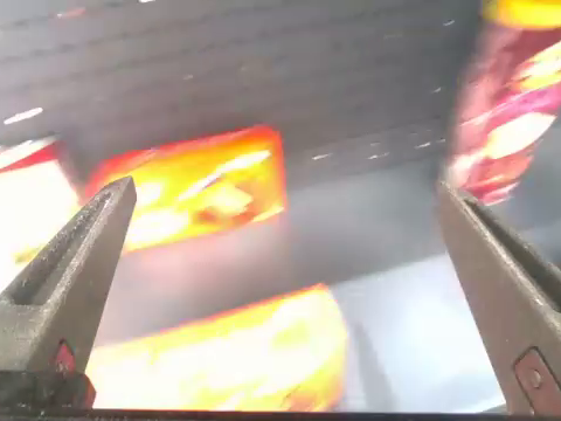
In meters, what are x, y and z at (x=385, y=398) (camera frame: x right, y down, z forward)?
(0.079, 0.142, 0.292)

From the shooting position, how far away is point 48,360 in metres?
0.07

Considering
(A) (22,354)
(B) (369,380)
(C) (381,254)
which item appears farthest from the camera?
(C) (381,254)

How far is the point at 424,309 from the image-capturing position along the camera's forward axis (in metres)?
0.35

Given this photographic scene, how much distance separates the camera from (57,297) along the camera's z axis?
0.234 ft

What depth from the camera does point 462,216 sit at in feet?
0.35

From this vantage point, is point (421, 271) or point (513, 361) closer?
point (513, 361)

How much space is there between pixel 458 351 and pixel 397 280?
0.08 metres

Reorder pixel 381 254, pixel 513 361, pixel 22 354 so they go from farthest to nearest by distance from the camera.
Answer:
pixel 381 254 → pixel 513 361 → pixel 22 354

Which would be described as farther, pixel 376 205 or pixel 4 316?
pixel 376 205

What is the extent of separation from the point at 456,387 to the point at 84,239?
305 millimetres

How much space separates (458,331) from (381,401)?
9.7 centimetres

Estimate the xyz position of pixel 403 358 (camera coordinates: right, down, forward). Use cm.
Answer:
(10.0, 12.0, 31.6)

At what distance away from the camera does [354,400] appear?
292 millimetres

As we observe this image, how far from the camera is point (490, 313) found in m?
0.09

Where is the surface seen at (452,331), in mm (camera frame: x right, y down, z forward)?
(147, 103, 335)

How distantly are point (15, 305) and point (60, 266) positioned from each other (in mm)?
14

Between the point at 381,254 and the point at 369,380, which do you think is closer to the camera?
the point at 369,380

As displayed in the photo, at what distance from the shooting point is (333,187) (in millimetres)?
480

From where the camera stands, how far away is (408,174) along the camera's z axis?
19.54 inches

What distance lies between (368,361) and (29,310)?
29.3 centimetres

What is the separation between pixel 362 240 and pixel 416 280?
0.223 feet

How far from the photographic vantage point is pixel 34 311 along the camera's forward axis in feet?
0.22
